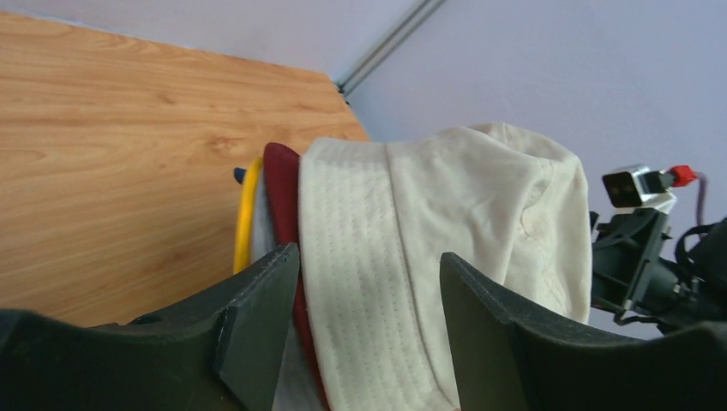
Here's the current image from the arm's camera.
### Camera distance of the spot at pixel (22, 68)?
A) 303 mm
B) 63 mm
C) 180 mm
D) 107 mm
A

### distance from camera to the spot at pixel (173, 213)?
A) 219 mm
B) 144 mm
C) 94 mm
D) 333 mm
D

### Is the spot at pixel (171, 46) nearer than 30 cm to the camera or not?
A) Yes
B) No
B

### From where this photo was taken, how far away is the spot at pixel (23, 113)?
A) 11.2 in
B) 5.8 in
A

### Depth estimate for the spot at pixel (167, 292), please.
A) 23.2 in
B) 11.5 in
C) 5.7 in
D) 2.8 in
B

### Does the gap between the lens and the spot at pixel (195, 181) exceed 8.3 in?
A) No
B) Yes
B

